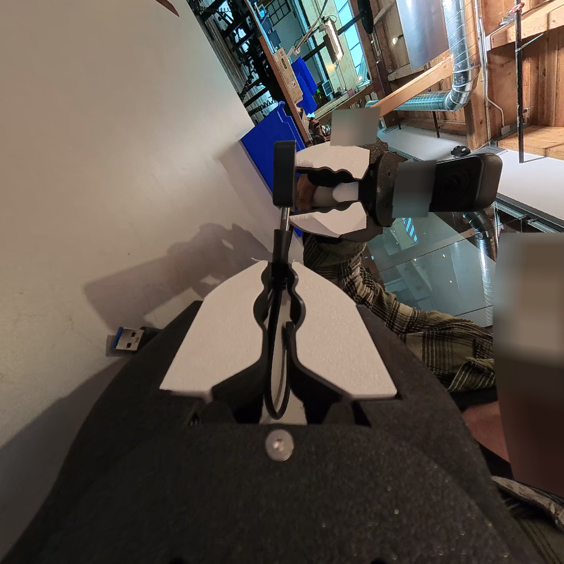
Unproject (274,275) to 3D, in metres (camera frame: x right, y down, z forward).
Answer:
(-0.004, -0.004, 0.134)

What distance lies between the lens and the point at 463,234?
11.636ft

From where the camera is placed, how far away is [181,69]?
36.6 cm

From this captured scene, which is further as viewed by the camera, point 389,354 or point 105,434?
point 389,354

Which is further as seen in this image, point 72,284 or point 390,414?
point 72,284

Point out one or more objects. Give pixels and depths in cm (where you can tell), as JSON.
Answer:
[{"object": "blue bin", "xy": [262, 152], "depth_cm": 51.3}, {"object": "black USB cable plug", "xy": [282, 244]}]

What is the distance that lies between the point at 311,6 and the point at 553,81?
436.0 cm

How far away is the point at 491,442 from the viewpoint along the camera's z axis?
294 mm

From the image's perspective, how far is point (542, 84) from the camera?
2761 mm

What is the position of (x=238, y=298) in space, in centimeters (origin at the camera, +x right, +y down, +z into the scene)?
(-1.8, 0.7, 9.6)

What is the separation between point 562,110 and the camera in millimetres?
2698

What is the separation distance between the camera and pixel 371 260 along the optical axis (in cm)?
382.7

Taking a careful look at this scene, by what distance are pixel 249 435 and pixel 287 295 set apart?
1.112 ft

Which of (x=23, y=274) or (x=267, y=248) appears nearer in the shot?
(x=23, y=274)

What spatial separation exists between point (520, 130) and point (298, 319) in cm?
399.1

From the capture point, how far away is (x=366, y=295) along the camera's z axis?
443 millimetres

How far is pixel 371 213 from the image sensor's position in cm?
24.1

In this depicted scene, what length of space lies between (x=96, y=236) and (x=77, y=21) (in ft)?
0.690
